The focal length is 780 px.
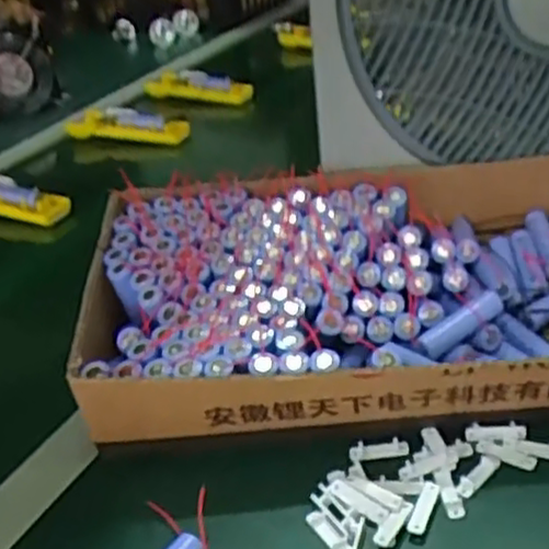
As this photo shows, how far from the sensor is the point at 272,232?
57.3cm

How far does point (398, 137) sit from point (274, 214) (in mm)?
124

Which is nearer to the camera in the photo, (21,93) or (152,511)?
(152,511)

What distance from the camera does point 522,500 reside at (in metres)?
0.446

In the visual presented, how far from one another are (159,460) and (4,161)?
671 millimetres

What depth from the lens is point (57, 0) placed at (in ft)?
5.710

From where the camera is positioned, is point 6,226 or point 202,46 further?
point 202,46

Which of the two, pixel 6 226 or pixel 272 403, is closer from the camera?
pixel 272 403

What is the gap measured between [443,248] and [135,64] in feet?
3.729

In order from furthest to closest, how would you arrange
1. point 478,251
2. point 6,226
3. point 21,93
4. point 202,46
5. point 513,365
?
point 202,46 > point 21,93 > point 6,226 > point 478,251 > point 513,365

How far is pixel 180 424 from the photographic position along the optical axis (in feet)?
1.580

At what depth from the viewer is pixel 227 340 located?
48.7 cm

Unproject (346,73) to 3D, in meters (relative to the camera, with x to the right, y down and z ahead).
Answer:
(0.056, -0.154, 0.596)

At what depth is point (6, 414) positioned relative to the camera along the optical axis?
71.2 cm

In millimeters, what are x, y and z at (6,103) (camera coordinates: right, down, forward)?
(-388, -248, 1163)

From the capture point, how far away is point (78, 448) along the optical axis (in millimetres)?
511

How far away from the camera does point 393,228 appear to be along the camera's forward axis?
56.5cm

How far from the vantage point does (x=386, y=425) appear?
1.591ft

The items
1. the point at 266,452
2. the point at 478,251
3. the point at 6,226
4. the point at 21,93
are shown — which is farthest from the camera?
the point at 21,93

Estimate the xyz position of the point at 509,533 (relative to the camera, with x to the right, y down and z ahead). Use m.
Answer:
(0.136, 0.150, 0.441)

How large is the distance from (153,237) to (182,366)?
135 millimetres

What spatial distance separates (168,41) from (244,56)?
0.150m

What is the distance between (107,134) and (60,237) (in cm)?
21.7
